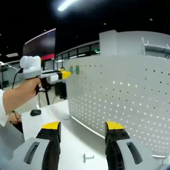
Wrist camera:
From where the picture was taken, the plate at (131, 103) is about 19.6 centimeters away.
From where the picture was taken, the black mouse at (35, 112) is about 44.5 centimeters away.
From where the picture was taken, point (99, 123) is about 30.4 centimeters away.
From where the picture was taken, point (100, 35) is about 257.8 centimeters away.
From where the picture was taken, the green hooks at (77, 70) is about 35.0 centimeters away.
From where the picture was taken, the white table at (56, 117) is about 46.6 centimeters away.
